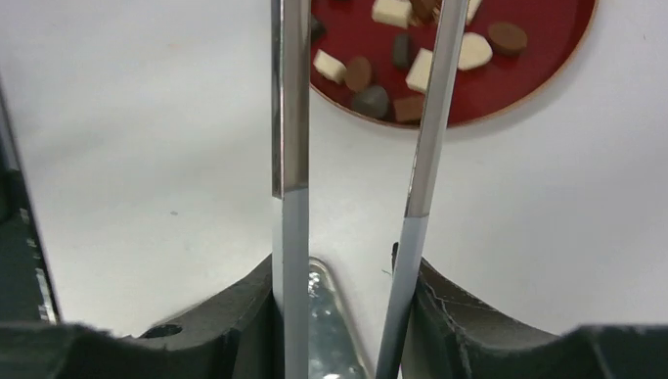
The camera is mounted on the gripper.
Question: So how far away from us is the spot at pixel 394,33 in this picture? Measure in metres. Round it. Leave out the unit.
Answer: 0.41

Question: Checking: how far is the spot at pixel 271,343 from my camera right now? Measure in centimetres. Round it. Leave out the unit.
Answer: 10

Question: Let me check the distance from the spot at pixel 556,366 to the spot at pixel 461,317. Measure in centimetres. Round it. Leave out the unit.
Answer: 4

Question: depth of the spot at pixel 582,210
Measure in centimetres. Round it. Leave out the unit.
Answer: 35

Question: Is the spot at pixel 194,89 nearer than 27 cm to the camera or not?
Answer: no

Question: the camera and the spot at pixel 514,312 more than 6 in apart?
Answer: yes

